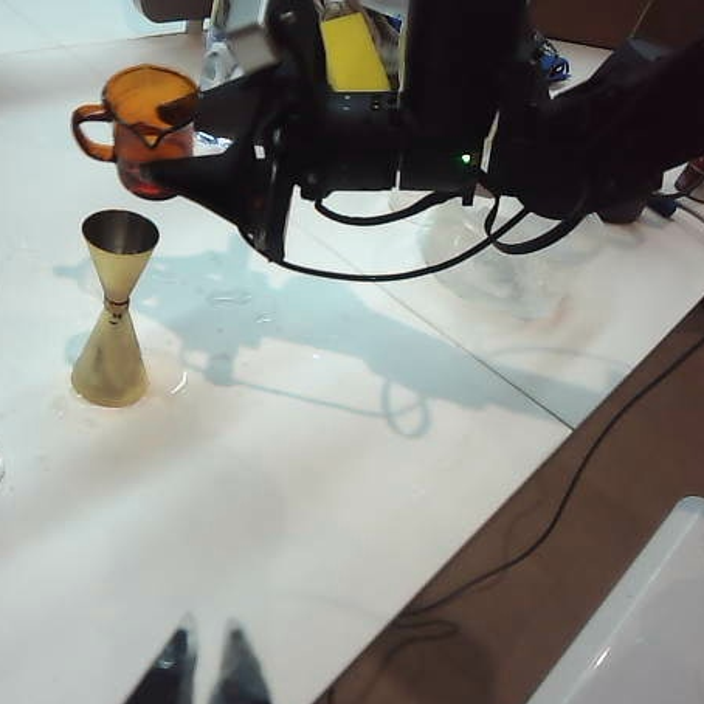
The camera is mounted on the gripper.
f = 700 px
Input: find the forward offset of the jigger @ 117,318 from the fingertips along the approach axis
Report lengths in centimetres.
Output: Approx. 33.5 centimetres
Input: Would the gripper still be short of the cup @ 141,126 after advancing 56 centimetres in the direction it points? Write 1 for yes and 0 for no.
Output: 0
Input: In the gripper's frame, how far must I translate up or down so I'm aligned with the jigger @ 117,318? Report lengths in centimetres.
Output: 10.3 centimetres down
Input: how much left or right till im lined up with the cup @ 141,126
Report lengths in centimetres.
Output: 7.5 centimetres to the left
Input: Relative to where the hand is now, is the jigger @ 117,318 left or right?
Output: Left
